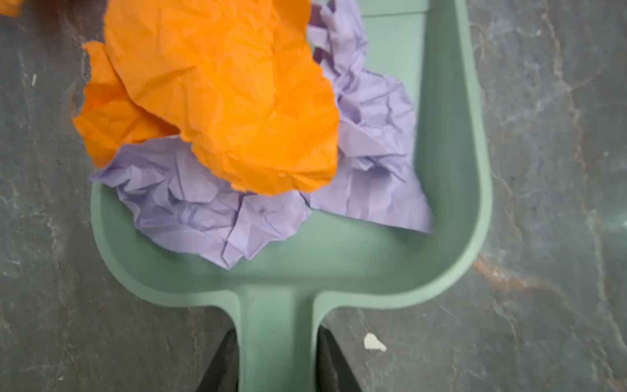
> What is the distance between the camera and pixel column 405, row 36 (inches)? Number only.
4.9
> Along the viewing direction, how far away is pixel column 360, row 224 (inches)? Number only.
4.8
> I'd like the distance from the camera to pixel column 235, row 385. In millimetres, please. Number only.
72
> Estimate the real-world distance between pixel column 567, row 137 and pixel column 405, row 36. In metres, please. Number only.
0.082
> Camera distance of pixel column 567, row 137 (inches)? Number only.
5.3
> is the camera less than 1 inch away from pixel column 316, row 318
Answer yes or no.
no
